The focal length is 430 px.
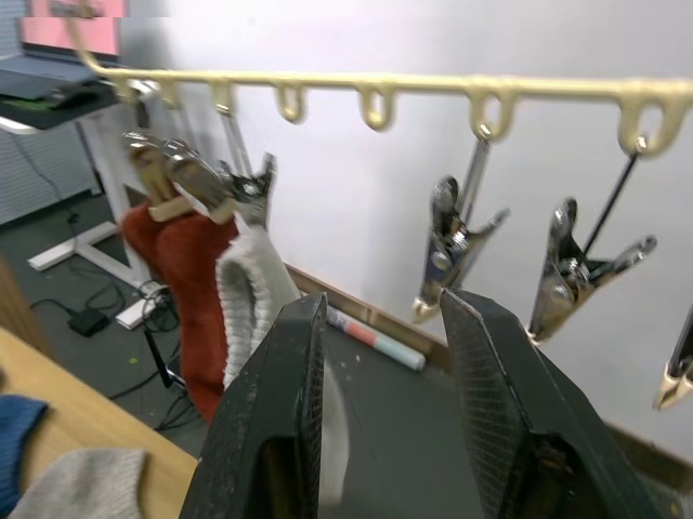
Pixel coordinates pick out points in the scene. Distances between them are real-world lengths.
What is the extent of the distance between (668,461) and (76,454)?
3.672 feet

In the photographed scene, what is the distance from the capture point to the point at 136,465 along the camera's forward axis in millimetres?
283

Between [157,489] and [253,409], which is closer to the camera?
[253,409]

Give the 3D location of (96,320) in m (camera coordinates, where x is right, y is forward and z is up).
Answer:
(-0.701, 1.162, -0.172)

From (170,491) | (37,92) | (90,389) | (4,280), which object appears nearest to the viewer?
(170,491)

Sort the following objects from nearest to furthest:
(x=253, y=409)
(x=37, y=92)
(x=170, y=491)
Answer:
(x=253, y=409), (x=170, y=491), (x=37, y=92)

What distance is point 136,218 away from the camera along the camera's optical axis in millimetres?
239

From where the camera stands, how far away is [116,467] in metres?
0.28

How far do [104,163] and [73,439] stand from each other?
934mm

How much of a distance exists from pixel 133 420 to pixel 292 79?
0.902 ft

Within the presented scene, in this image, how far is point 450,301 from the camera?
3.83 inches

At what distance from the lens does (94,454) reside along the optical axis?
11.33 inches

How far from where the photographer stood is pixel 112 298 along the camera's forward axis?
1.25 meters

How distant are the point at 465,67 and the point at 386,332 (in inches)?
28.61

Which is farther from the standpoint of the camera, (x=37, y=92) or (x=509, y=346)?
(x=37, y=92)

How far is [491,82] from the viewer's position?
147 millimetres

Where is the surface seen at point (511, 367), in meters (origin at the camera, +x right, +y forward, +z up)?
(0.026, 0.068, -0.018)

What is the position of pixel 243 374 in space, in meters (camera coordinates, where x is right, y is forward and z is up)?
(-0.018, 0.072, -0.020)

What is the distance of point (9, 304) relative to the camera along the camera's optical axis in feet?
1.52

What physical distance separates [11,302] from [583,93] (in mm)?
572

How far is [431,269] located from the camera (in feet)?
0.69

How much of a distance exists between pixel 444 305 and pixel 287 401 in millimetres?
52

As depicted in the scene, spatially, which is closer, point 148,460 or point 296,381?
point 296,381
